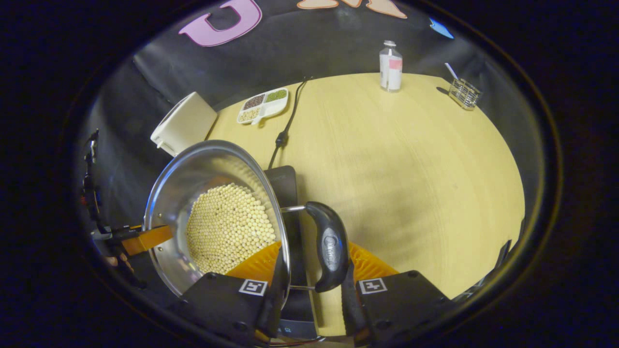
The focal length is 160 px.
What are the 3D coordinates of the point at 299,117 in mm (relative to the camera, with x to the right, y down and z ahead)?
(-22, -134, 283)

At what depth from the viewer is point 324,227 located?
0.335 feet

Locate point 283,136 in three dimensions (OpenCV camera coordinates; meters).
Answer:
(-0.048, -0.082, 0.258)

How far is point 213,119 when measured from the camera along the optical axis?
374 millimetres

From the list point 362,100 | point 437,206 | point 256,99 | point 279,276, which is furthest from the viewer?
point 256,99

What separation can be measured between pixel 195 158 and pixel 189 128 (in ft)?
0.795

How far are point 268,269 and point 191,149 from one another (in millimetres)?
192

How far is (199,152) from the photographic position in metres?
0.163

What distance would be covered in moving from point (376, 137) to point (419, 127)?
8.9 centimetres

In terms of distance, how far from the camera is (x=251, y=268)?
85mm

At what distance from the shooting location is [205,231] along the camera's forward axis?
0.186 meters

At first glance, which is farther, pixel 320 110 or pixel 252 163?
pixel 320 110

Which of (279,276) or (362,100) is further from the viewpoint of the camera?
(362,100)

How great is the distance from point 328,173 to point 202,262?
254mm

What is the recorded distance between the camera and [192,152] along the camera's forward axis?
16.4cm

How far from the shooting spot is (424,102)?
0.728ft

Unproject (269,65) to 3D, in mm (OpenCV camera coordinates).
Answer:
(-140, -432, 378)

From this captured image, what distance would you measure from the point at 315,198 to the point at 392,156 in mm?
127

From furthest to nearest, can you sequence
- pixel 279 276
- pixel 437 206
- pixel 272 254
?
pixel 437 206 > pixel 272 254 > pixel 279 276

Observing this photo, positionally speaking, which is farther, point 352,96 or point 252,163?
point 352,96

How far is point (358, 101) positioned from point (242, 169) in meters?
0.256

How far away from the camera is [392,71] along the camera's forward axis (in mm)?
214

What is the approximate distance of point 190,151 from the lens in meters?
0.162
